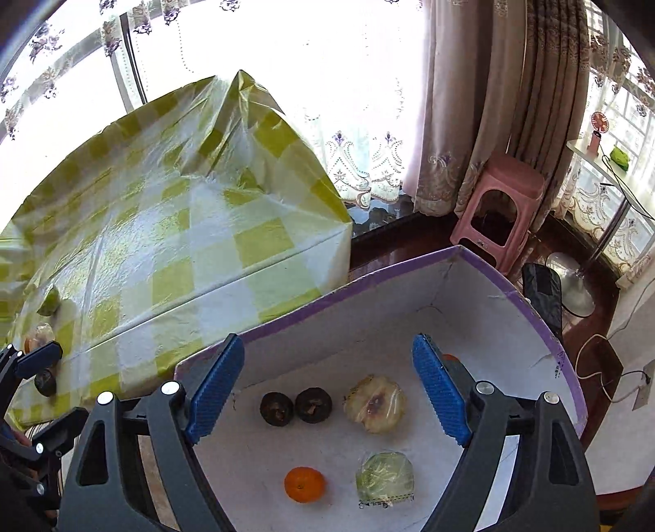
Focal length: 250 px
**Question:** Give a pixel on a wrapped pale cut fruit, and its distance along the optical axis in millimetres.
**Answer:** column 375, row 403, 226 millimeters

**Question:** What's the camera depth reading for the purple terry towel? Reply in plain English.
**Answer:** No purple terry towel in view, so I can't say.

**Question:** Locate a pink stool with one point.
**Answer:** column 500, row 208

